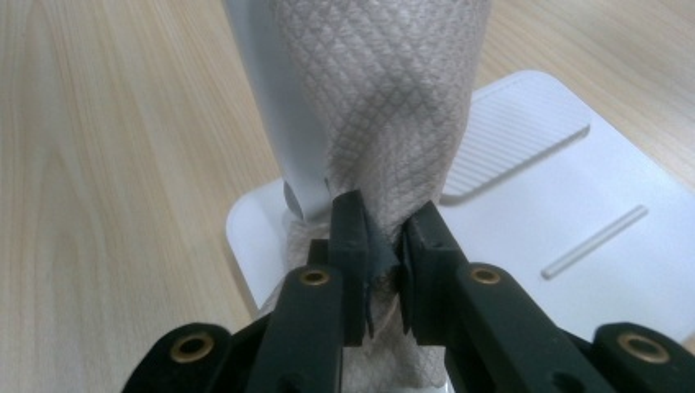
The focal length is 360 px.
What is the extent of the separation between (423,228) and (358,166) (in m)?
0.021

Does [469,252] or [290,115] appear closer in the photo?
[290,115]

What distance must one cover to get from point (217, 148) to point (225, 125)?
1.5 centimetres

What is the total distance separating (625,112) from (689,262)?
94mm

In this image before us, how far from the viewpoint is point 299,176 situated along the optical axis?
0.092 meters

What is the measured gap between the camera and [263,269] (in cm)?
12.8

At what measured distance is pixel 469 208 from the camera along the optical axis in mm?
141

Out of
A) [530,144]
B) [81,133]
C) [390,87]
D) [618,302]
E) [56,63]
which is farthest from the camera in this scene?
[56,63]

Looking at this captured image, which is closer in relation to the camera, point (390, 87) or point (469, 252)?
point (390, 87)

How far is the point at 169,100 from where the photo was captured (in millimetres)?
193

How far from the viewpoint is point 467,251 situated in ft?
0.435

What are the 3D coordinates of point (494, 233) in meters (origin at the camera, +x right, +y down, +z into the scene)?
(0.056, 0.014, 0.136)

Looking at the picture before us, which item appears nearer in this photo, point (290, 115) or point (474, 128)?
point (290, 115)

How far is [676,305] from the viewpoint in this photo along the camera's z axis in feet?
0.410

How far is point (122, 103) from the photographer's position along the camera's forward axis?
191 mm

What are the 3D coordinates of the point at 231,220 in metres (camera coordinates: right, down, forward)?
(-0.044, 0.009, 0.138)

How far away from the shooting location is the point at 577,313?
122 millimetres

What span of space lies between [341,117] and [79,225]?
14.3 centimetres

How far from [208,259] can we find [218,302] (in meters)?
0.019

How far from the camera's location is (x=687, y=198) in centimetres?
14.5

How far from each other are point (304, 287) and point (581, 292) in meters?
0.112

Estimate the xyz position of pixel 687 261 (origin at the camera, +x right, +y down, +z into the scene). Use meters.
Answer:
(0.127, 0.024, 0.133)

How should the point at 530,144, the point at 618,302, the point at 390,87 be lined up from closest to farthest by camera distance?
the point at 390,87
the point at 618,302
the point at 530,144
